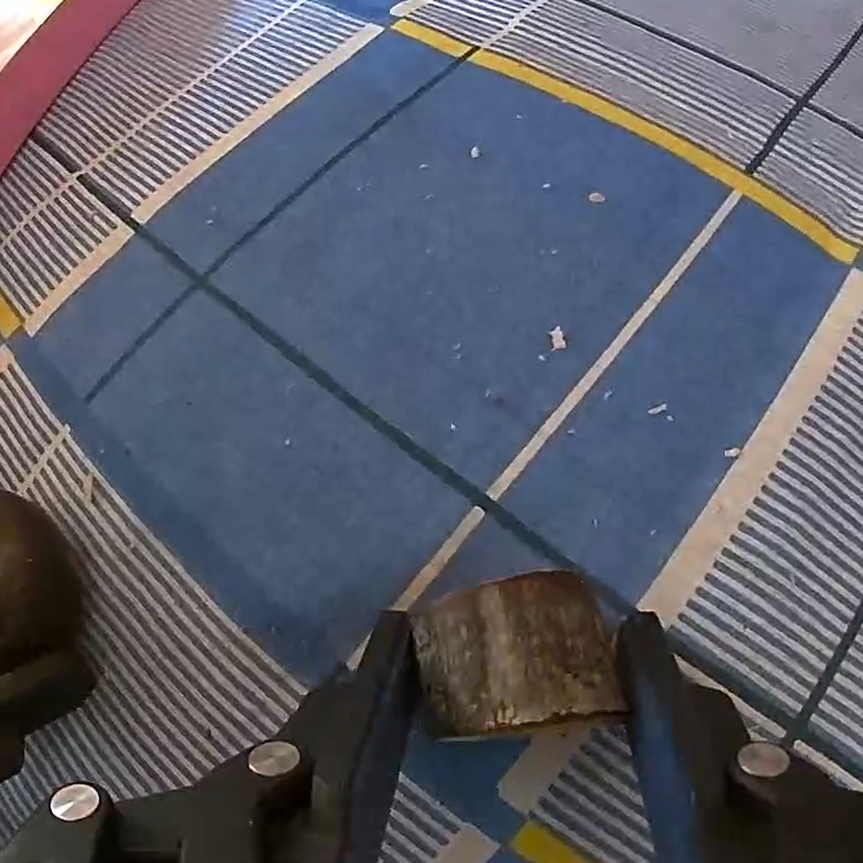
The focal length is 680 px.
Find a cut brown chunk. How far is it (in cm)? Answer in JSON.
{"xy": [519, 654], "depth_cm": 9.9}
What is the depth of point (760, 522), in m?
0.134
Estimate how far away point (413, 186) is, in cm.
16.8
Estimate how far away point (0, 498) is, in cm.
11.7
